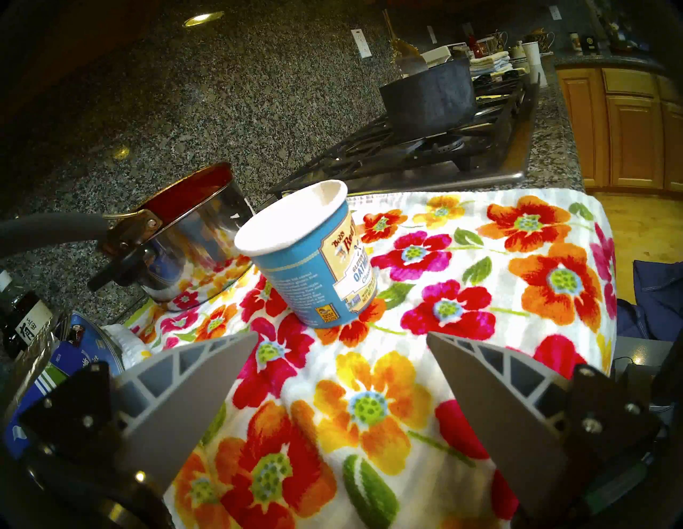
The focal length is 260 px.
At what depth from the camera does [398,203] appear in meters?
0.306

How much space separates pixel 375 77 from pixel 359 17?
24.6 centimetres

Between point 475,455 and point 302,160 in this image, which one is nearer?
point 475,455

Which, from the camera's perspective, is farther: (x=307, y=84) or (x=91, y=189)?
(x=307, y=84)

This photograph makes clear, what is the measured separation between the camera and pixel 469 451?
0.309 ft

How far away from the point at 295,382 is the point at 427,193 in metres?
0.237

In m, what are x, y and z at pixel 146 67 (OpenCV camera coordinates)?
(-0.396, -0.404, 0.417)

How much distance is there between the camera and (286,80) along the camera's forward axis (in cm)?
66.4

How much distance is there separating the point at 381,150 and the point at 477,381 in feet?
1.611

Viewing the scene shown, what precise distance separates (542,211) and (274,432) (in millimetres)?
246

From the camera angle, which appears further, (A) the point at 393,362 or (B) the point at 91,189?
(B) the point at 91,189

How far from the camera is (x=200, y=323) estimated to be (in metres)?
0.278

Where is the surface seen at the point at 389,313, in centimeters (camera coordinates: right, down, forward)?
(3.4, 3.3, 17.7)

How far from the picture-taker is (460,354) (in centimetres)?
8.7

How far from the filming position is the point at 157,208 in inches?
9.52

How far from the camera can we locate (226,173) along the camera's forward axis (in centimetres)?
31.4

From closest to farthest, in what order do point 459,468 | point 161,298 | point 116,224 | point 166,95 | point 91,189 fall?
point 459,468
point 116,224
point 161,298
point 91,189
point 166,95

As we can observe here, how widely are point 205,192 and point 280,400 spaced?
0.238 meters

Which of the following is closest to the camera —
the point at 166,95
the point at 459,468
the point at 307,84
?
the point at 459,468

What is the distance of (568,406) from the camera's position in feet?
0.160

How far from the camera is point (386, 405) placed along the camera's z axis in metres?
0.127

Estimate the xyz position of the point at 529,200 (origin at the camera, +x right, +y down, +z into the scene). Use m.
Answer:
(0.161, -0.055, 0.203)

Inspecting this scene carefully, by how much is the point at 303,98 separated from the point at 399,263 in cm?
71.1
